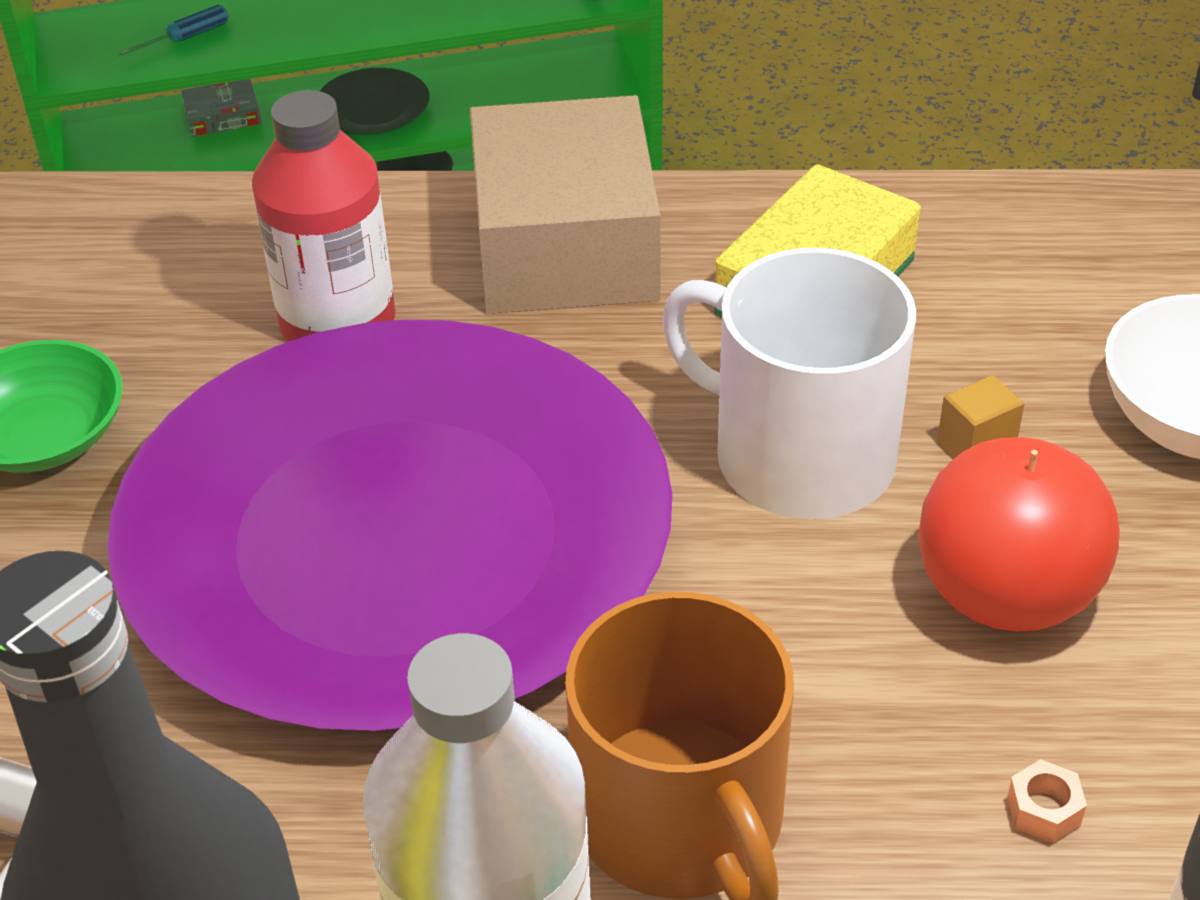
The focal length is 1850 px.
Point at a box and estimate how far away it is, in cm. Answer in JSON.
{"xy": [565, 204], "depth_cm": 91.2}
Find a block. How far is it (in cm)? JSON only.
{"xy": [978, 415], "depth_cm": 83.4}
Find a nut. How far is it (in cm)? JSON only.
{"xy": [1053, 786], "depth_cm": 72.2}
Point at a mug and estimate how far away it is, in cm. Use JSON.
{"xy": [682, 712], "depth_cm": 74.5}
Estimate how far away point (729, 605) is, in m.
0.693
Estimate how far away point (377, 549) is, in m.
0.821
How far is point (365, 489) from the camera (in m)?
0.848
